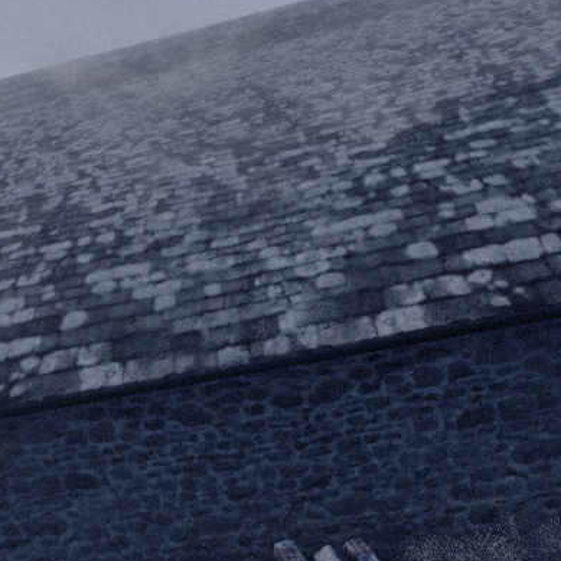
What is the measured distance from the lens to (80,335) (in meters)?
5.72

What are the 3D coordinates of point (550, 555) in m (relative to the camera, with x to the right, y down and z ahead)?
(2.94, 3.02, 5.17)

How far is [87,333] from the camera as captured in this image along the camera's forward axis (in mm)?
5712

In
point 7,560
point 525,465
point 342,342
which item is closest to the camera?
point 342,342

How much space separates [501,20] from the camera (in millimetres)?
8833

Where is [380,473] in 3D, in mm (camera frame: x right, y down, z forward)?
(1144, 2245, 5407)

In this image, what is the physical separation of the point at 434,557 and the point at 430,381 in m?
1.89

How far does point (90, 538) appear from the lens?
5.66 meters

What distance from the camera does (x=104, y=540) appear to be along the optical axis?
5.65 m

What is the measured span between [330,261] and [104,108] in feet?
22.4

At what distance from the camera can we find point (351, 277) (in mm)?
5551

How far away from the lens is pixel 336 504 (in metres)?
5.48

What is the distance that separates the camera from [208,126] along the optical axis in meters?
8.50

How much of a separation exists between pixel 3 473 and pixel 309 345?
4137 mm

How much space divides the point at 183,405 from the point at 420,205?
3902 mm

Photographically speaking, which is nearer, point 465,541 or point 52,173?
point 465,541

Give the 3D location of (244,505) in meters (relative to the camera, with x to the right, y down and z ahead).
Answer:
(-0.44, 2.70, 5.52)

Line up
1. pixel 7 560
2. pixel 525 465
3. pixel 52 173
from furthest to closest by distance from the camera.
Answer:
pixel 52 173 > pixel 7 560 > pixel 525 465

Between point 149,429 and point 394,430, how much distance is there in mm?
2862

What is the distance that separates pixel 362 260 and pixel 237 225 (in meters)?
1.91

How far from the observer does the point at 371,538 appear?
552 cm

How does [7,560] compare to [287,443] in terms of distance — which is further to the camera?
[7,560]
